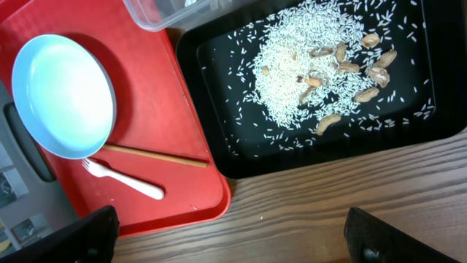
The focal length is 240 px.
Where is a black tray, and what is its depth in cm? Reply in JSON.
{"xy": [205, 61], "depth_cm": 30.6}
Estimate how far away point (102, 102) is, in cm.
35.6
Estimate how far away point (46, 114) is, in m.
0.381
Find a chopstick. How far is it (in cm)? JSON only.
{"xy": [200, 164], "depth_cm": 34.8}
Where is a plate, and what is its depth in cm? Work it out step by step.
Position in the image: (63, 95)
Endpoints: (35, 38), (92, 153)
Span in pixels = √((92 - 35)² + (153 - 38)²) = 128 px
Actual span ≈ 18.5 cm
Depth = focal length × actual span / span in pixels = 240 × 18.5 / 128 = 34.7 cm
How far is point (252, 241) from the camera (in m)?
0.371
